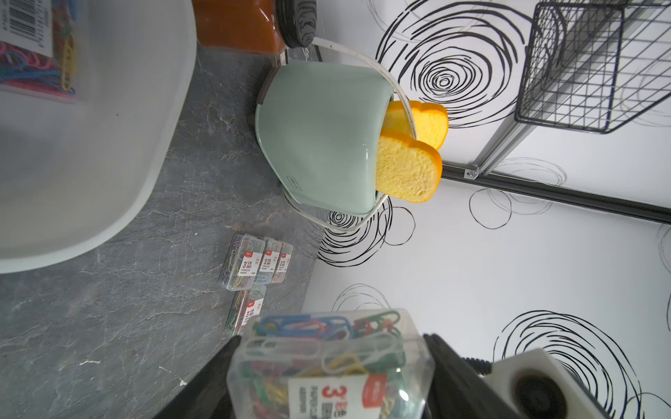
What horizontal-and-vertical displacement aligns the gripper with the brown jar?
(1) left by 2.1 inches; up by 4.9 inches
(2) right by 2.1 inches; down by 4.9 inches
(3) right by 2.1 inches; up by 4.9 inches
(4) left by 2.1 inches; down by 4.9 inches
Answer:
1
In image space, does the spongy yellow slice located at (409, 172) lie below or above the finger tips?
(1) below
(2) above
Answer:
2
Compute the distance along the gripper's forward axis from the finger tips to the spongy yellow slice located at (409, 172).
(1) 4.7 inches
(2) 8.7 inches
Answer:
2
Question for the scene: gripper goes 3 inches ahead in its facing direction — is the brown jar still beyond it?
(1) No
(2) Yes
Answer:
2
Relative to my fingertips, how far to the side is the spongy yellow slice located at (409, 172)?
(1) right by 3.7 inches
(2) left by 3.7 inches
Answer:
1
